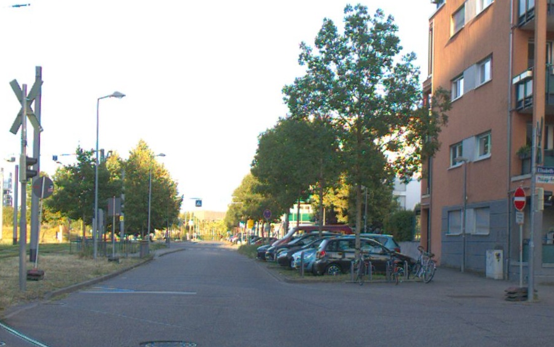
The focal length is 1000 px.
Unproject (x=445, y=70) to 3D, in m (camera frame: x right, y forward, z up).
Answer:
(7.77, 46.56, 4.52)

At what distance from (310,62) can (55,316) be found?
19.4 m

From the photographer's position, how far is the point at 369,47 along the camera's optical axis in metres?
34.0

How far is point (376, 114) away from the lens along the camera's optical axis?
33184mm

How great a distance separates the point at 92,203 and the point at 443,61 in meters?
18.1

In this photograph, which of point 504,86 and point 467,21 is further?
point 467,21

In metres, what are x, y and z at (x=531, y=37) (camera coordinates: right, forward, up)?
(9.03, 36.00, 4.57)

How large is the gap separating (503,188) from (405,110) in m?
5.97

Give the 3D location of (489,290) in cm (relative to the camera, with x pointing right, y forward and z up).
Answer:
(629, 2957, -330)

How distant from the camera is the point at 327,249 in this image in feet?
121

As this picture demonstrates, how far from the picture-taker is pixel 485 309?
874 inches

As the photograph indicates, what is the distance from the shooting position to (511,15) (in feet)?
120

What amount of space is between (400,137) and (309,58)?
4.14 metres

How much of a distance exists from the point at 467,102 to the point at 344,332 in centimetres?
2794

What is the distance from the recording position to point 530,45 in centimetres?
3785

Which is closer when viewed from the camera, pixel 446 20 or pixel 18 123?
pixel 18 123

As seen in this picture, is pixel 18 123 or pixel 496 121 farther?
pixel 496 121

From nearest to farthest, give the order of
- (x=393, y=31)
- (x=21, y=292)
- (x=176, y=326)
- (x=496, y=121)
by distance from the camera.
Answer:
(x=176, y=326) → (x=21, y=292) → (x=393, y=31) → (x=496, y=121)

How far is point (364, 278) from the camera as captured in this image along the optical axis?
33.5m

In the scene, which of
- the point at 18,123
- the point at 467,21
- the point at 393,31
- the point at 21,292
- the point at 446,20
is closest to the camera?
the point at 21,292

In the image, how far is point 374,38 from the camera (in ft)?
116

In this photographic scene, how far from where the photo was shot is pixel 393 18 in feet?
116

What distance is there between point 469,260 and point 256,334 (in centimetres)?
2761
